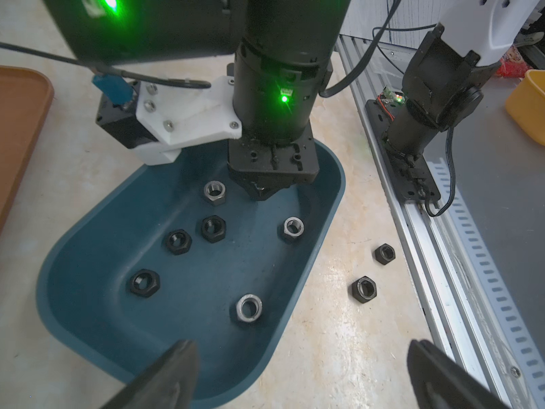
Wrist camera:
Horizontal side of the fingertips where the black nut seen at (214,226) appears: left
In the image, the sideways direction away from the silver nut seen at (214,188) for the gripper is right.
